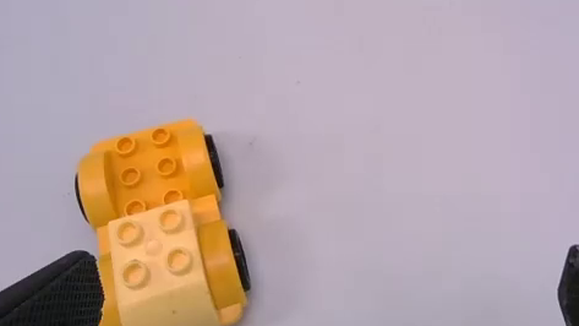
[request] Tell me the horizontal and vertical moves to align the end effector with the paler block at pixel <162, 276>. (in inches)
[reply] Left 2.4 inches, then down 2.5 inches
